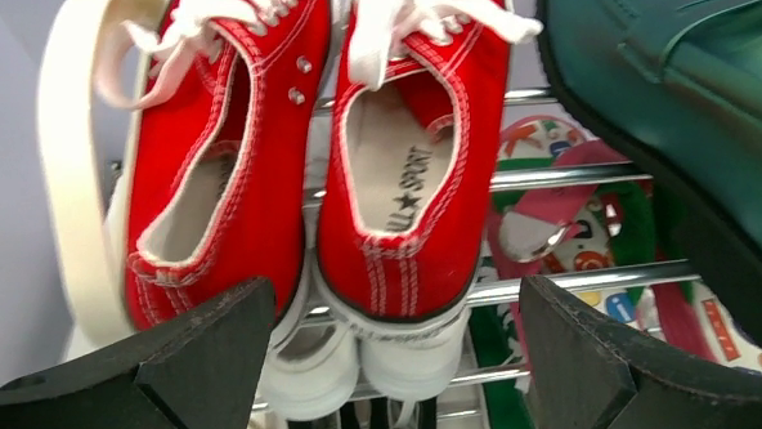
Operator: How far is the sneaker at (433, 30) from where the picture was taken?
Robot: Roughly 19.1 centimeters.
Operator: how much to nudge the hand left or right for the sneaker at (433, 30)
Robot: Just about 1.3 centimeters right.
